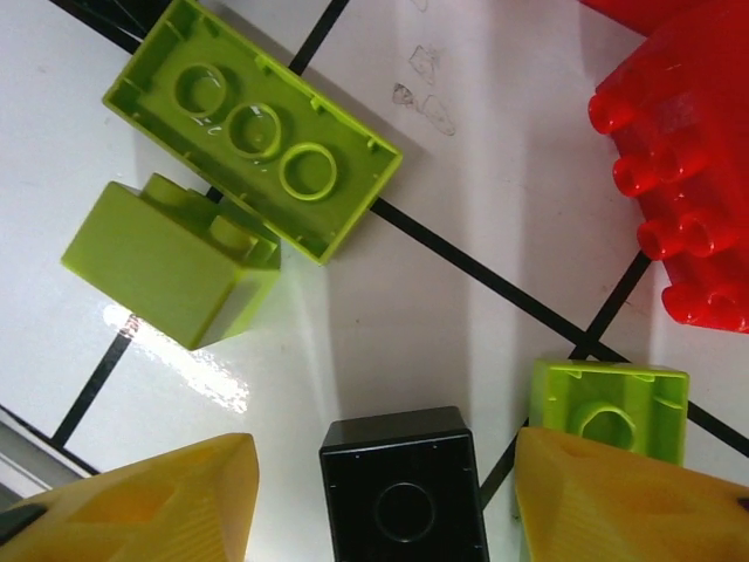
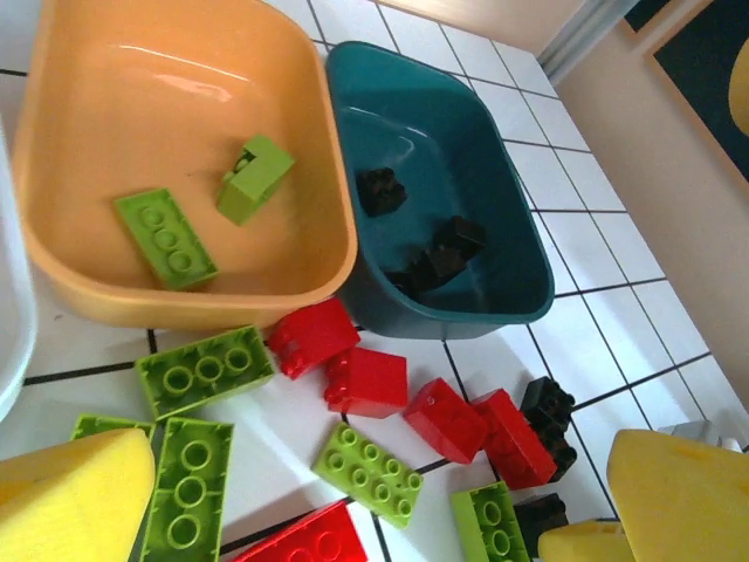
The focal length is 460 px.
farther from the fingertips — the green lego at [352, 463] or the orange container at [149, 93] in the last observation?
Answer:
the orange container
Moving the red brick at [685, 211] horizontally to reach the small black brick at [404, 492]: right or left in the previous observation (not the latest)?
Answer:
left
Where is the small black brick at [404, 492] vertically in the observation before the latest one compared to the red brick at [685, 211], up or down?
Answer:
down
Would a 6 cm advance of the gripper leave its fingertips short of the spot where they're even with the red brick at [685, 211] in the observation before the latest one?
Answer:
no
